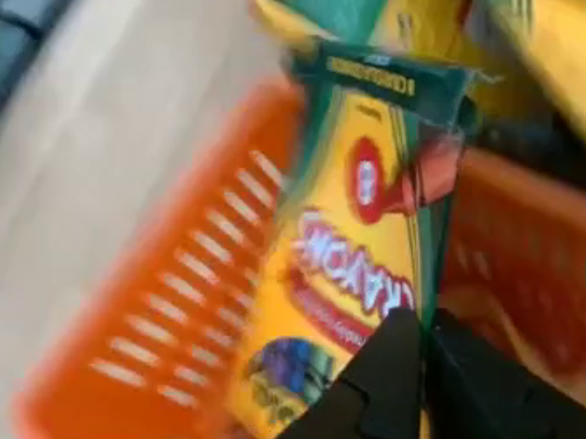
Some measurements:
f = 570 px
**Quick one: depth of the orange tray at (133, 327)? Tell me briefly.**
Estimated at 15.0 cm.

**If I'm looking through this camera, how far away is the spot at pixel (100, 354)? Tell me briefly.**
14.6 cm, roughly.

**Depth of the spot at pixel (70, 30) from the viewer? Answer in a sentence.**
The camera is 30.8 cm from the spot at pixel (70, 30).

